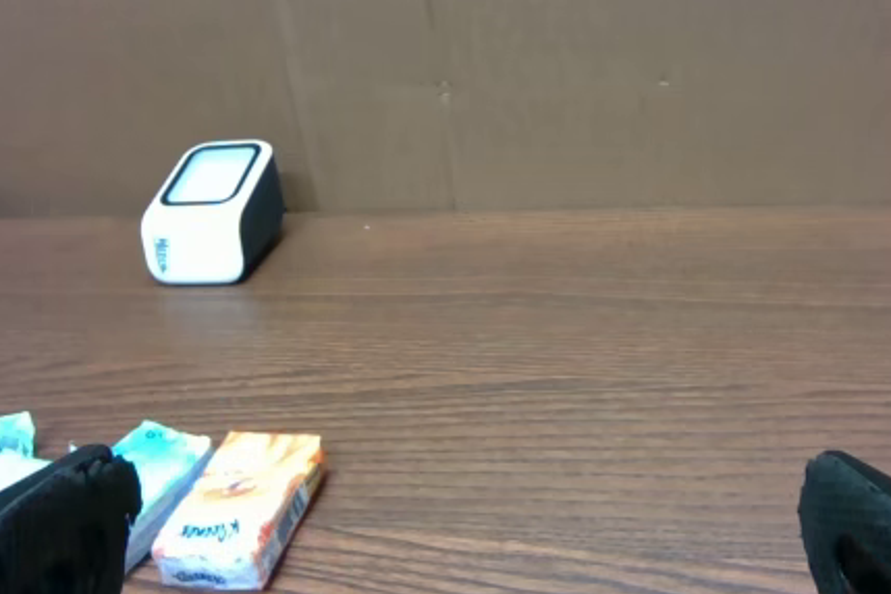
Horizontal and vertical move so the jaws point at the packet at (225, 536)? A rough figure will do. 4 inches left; 7 inches down
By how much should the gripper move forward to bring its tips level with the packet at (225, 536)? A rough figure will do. ~5 inches
